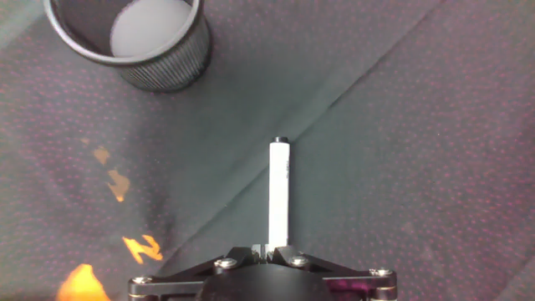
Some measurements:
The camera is 0.31 metres above the tabletop.
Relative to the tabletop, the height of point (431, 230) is 0.00 metres.
